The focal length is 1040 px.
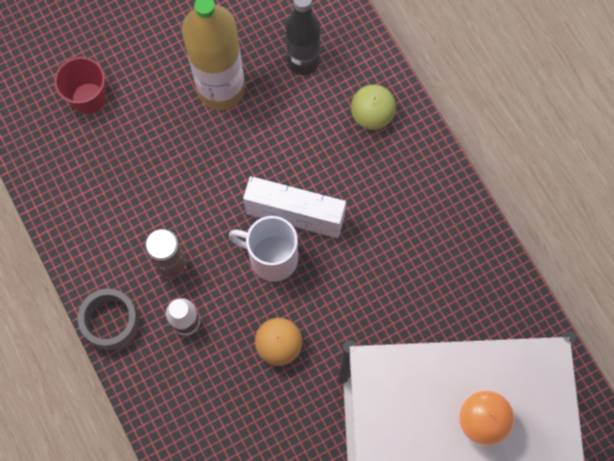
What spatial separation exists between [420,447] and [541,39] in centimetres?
167.4

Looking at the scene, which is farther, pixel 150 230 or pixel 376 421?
pixel 150 230

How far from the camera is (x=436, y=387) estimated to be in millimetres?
1450

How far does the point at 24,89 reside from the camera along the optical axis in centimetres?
191.4

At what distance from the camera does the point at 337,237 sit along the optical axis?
1830 millimetres

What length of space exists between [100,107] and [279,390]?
23.88 inches

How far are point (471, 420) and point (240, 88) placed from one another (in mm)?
777

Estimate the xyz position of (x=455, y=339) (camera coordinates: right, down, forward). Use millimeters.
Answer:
(253, 186, 1781)

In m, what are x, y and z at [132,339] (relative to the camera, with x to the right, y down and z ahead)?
(-0.297, 0.186, 1.782)

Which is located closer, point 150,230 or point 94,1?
point 150,230

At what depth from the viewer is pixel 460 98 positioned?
276.6 cm

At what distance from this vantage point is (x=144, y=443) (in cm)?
173.4

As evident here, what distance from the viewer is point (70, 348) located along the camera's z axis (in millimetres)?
2582

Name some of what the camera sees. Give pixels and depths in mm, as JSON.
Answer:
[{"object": "can", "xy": [166, 254], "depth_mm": 1686}, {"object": "bottle", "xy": [182, 316], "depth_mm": 1691}]

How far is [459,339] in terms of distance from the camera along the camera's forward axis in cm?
178.1

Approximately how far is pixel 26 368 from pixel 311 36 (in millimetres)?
1247

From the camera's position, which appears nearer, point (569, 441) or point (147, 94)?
point (569, 441)

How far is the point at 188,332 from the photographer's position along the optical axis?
5.799ft
